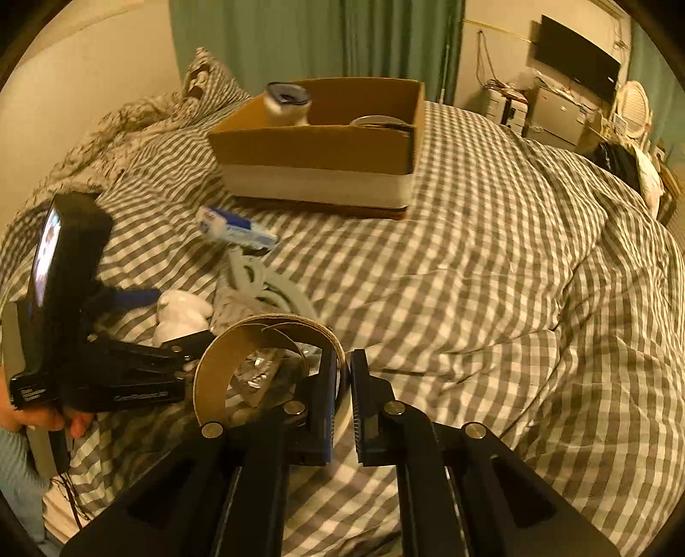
Q: Quick one: depth of the spot at pixel (320,176)? Use m. Tell me briefly.
A: From the viewpoint of this photo, the spot at pixel (320,176) is 0.236 m away.
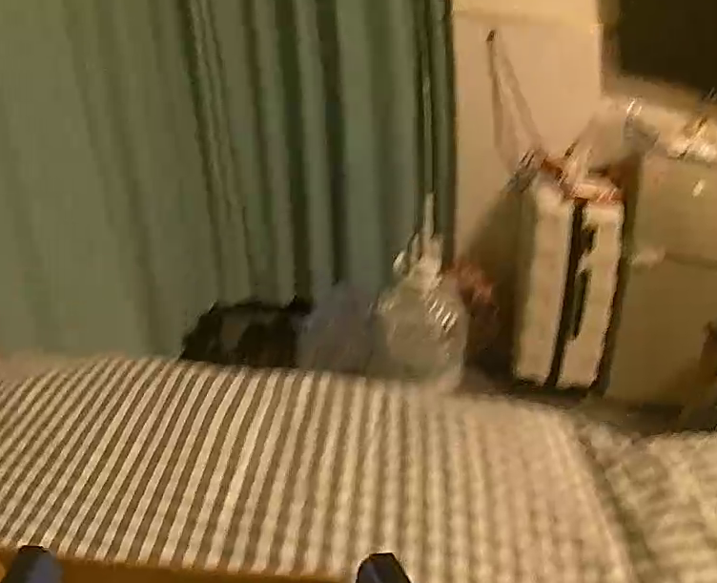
Q: Quick one: depth of the spot at pixel (430,34)? Use m. Tell me briefly.
A: From the viewpoint of this photo, the spot at pixel (430,34) is 1.895 m away.
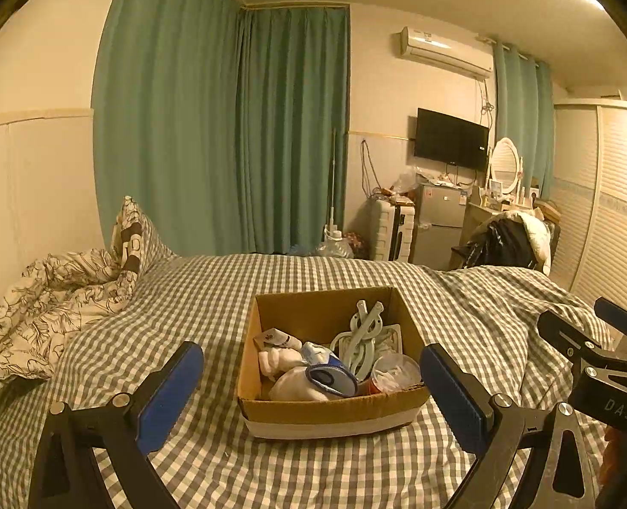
Q: Quick one: depth of the spot at pixel (366,250)? Use m. Tell me briefly.
A: From the viewpoint of this photo, the spot at pixel (366,250) is 2.039 m away.
